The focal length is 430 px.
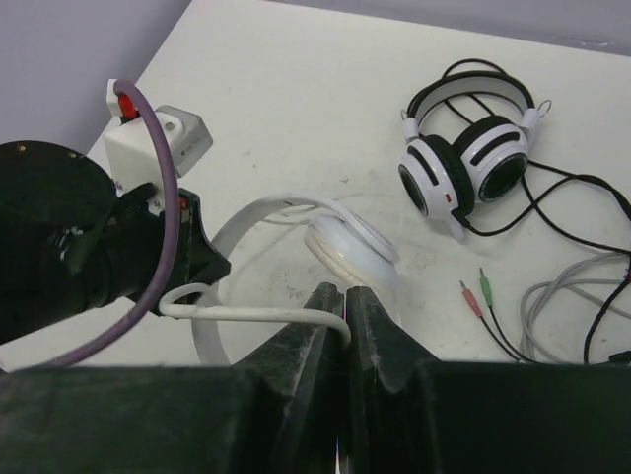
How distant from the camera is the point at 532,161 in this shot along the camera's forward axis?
496mm

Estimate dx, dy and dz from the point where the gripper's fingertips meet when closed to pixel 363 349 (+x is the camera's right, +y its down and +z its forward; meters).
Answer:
(0.000, 0.005, -0.063)

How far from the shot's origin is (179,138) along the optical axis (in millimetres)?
291

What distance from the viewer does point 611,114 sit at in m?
0.49

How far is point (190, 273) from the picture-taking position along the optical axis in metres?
0.36

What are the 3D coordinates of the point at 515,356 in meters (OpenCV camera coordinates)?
(0.203, 0.122, 0.418)

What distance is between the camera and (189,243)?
338 mm

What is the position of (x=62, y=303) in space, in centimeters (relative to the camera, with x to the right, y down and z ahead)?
(-14.3, 3.8, 25.4)

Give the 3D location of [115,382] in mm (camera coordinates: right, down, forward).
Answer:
(-15, 11, 35)

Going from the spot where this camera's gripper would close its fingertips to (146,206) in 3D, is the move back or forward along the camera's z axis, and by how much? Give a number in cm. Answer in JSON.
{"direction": "forward", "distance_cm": 15.2}

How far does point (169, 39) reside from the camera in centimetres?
79.3

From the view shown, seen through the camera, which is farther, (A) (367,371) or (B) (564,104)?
(B) (564,104)

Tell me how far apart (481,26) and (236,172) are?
41.0 centimetres

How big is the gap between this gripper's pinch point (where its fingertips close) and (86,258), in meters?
0.16

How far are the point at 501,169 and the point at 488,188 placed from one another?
0.077 feet

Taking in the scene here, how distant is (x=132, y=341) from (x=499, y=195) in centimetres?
49.5

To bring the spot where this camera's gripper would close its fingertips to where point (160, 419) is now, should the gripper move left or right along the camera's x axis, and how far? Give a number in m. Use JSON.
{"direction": "left", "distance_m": 0.021}

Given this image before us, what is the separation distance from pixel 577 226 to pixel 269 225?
0.38m

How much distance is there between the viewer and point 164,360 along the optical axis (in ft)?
1.82

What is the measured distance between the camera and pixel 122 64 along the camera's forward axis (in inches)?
30.86

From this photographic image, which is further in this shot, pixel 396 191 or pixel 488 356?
pixel 396 191

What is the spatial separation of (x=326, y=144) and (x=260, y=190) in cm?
11.2

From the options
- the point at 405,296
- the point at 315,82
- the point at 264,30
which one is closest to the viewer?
the point at 405,296

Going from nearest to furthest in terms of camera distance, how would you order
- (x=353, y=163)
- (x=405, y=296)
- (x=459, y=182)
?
(x=459, y=182), (x=405, y=296), (x=353, y=163)

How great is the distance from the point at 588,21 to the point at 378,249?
0.42 m

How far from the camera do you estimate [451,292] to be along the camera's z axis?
0.47 meters
